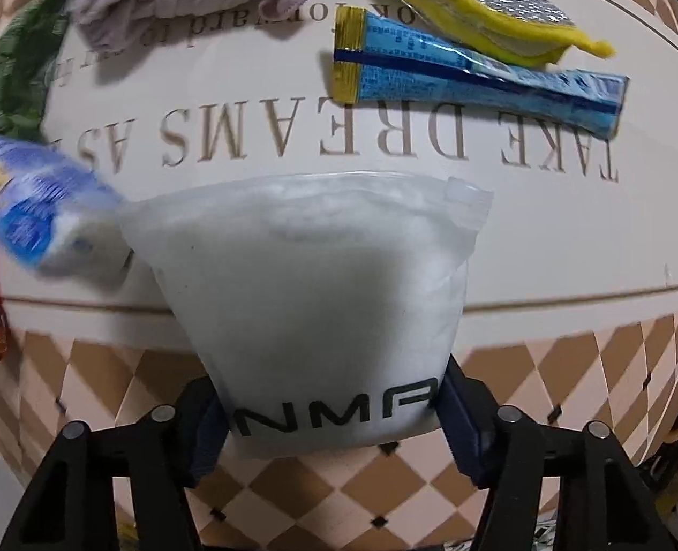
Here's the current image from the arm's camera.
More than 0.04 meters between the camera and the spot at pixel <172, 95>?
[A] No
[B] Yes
[B] Yes
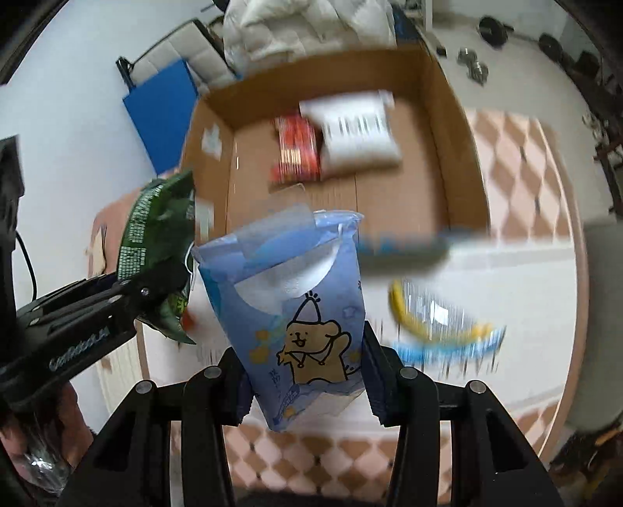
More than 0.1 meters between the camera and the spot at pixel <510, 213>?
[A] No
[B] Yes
[B] Yes
